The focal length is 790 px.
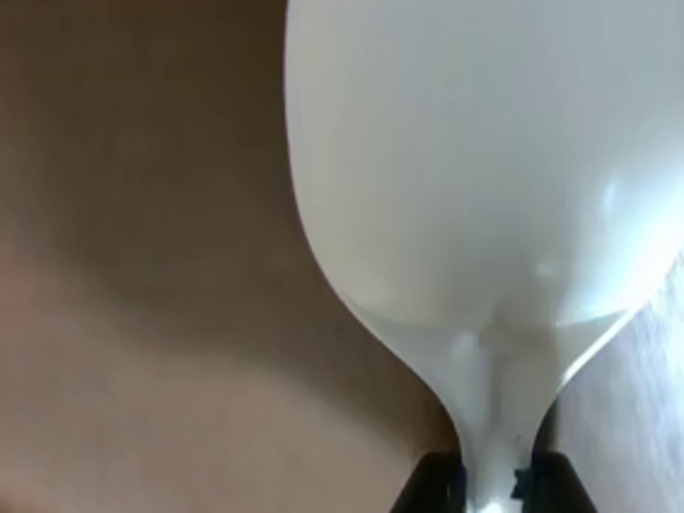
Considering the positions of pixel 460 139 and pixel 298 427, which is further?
pixel 298 427

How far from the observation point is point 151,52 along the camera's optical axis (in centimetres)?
7.6

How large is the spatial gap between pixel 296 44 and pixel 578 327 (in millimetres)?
40

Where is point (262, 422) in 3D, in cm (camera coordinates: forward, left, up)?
(10.1, 0.9, -2.0)

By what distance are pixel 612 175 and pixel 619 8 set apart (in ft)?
0.050

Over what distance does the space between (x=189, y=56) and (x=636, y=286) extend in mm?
48

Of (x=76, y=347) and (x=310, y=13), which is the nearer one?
(x=310, y=13)

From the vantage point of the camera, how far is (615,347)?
85 millimetres

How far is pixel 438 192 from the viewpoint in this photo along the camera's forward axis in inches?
2.91

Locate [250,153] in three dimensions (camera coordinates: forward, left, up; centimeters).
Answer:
(8.0, 0.9, 1.0)

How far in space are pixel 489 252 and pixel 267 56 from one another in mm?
28

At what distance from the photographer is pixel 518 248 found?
0.075 meters

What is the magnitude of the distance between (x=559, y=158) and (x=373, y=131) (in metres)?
0.017

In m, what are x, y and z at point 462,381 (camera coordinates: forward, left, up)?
(0.087, -0.014, -0.014)

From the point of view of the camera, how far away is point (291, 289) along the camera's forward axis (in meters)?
0.088

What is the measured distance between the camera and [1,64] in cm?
7.9

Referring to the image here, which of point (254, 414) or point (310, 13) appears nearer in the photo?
point (310, 13)

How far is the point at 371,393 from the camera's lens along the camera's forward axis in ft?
0.313

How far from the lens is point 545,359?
0.083 metres

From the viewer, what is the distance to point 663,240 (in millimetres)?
73
